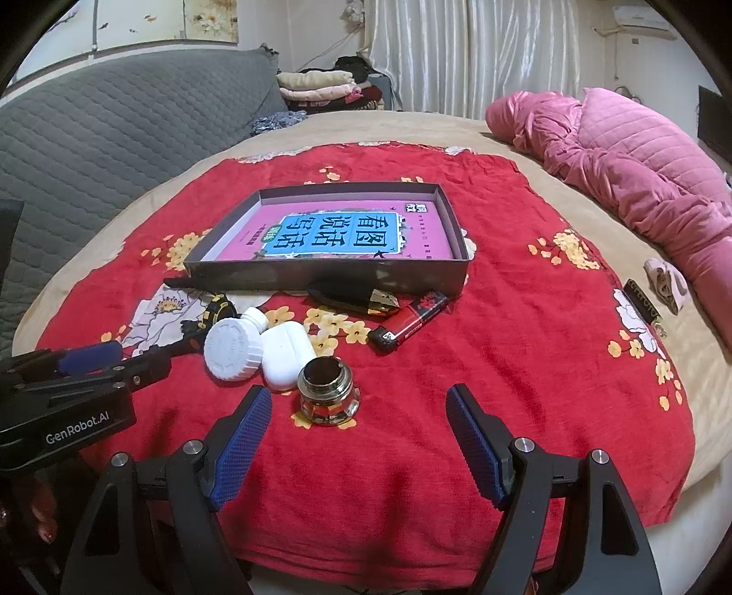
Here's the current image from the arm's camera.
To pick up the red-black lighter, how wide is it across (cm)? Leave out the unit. 2.3
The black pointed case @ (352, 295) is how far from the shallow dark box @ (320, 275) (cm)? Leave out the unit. 4.1
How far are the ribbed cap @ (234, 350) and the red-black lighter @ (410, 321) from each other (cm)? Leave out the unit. 14.3
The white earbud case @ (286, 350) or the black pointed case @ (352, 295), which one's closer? white earbud case
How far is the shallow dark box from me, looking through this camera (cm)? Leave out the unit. 26.3
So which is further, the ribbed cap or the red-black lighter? red-black lighter
